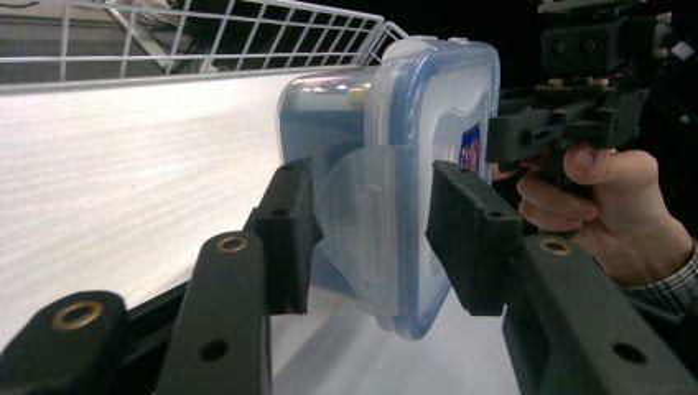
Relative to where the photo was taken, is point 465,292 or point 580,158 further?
point 580,158

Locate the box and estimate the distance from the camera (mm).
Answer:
(412, 124), 108 mm

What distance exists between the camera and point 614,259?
25.0 cm

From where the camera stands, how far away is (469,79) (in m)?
0.166

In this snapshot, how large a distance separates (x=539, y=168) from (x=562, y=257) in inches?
8.01

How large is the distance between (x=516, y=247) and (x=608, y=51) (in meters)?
0.210

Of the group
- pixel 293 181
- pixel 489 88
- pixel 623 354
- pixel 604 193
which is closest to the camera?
pixel 623 354

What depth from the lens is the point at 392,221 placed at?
0.117 m

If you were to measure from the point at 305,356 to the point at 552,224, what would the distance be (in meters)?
0.231

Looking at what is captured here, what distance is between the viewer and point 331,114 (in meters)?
0.132

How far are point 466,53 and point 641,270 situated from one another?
21.6 centimetres

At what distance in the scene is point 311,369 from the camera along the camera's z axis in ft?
1.040

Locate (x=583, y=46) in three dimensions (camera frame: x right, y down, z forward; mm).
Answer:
(151, -97, 228)

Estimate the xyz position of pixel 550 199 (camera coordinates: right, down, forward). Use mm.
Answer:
(133, 1, 235)

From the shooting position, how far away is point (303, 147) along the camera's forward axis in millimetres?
147

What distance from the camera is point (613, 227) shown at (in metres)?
0.232

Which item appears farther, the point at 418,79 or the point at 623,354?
the point at 418,79

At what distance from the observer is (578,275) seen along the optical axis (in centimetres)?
6.4
